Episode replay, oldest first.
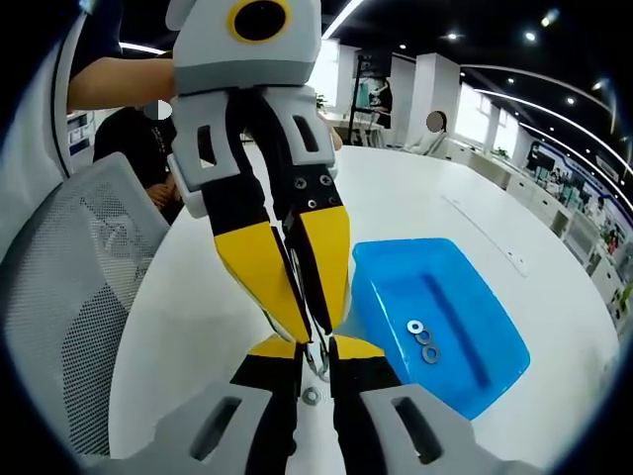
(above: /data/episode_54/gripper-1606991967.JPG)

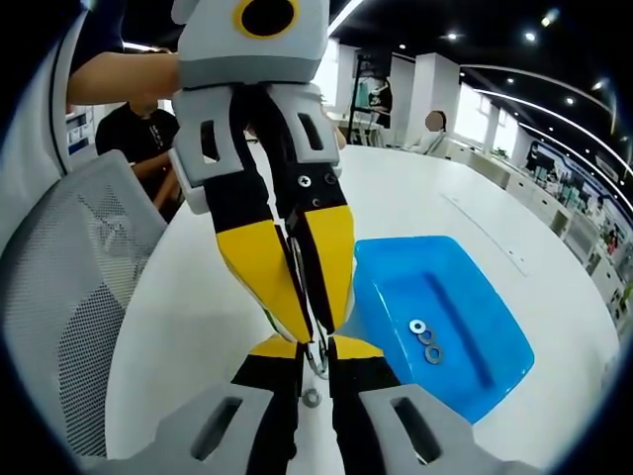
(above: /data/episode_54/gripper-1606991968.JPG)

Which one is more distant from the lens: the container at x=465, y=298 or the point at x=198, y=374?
the container at x=465, y=298
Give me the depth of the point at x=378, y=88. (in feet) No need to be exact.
5 ft
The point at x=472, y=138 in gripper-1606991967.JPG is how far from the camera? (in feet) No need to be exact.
12 ft
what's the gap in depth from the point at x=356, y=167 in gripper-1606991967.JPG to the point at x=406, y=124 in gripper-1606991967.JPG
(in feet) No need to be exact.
11 ft
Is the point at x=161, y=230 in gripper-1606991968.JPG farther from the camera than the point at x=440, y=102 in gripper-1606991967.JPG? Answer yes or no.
no
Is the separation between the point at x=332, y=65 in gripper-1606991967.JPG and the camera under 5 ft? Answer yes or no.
no
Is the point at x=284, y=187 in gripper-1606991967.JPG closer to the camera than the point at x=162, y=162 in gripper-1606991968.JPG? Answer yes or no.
yes
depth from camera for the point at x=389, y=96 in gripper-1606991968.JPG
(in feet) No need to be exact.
5 ft
